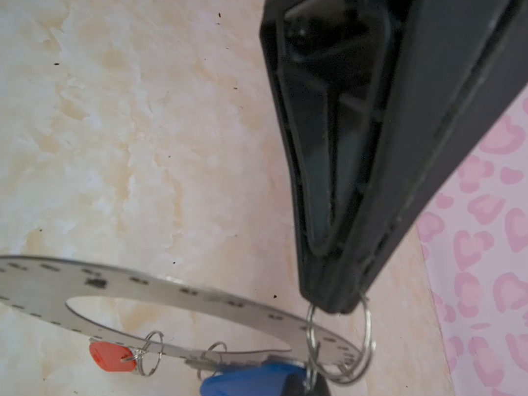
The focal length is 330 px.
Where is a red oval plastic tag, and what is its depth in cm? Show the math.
Position in the image: (110, 356)
Edges: (90, 352), (136, 364)
Apparent span = √((136 − 90)² + (364 − 352)²) = 48 px
Physical span ≈ 3.4 cm
Depth = focal length × physical span / apparent span = 330 × 3.4 / 48 = 23.4 cm
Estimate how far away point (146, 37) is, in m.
0.370
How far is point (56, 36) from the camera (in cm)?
30.2
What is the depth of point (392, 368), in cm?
47.2
